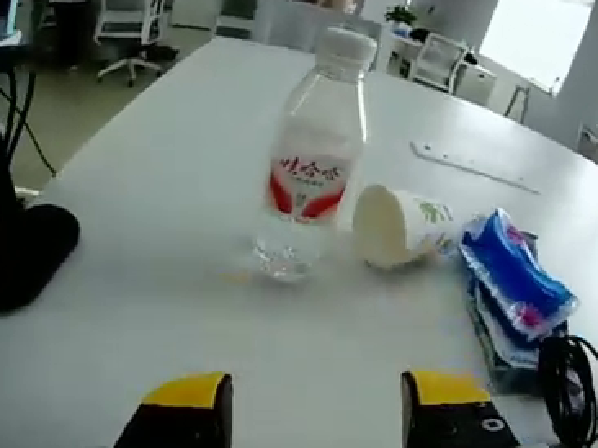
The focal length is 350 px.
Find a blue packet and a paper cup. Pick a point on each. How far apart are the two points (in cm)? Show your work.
Blue packet: pixel (515, 273), depth ≈ 28.5 cm
Paper cup: pixel (404, 228), depth ≈ 25.6 cm
Difference across the image ≈ 12.9 cm
Depth difference = 28.5 − 25.6 = 2.9 cm
Total distance = √(difference across the image² + depth difference²) = √(12.9² + 2.9²) = 13.2 cm
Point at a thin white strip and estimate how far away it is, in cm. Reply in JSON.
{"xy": [474, 170], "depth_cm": 54.8}
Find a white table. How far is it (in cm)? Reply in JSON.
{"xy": [175, 326], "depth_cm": 19.9}
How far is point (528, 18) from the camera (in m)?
3.00
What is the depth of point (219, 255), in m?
0.26
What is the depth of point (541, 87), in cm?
284.8
